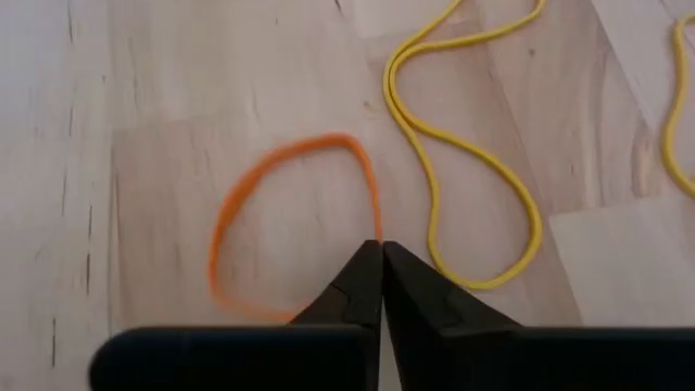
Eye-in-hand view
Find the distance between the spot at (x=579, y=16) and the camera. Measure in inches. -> 5.3 in.
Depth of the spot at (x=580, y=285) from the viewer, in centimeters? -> 11.1 cm.
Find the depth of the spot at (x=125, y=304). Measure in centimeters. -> 10.9 cm.
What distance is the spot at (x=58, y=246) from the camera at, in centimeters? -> 11.3 cm.
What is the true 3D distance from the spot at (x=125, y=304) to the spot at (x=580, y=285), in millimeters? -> 143 mm.
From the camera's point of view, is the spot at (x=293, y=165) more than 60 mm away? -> Yep.
